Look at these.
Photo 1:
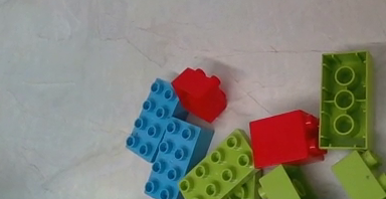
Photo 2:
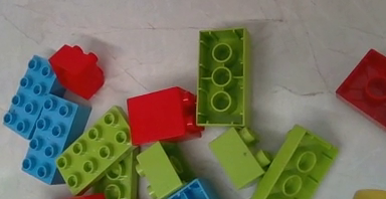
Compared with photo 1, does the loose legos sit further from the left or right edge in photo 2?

Right.

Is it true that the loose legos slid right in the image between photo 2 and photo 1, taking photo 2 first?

Yes.

